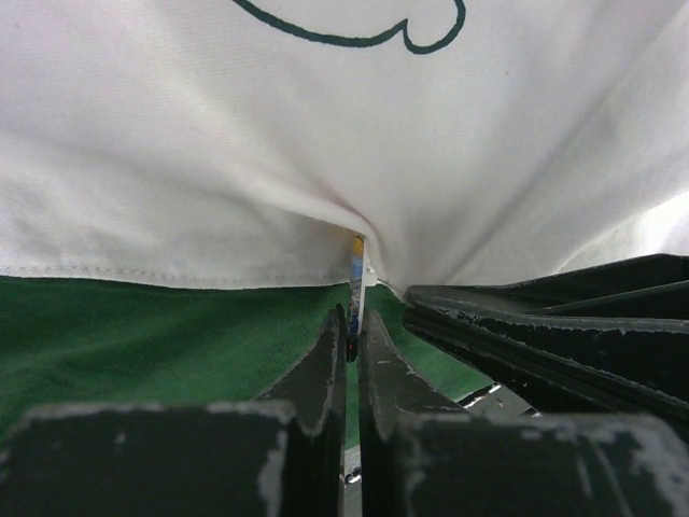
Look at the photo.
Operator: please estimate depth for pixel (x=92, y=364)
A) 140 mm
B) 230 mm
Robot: A)
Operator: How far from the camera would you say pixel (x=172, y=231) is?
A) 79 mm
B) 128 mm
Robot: B)
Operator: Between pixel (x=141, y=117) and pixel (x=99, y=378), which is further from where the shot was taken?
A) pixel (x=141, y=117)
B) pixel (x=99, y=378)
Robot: B)
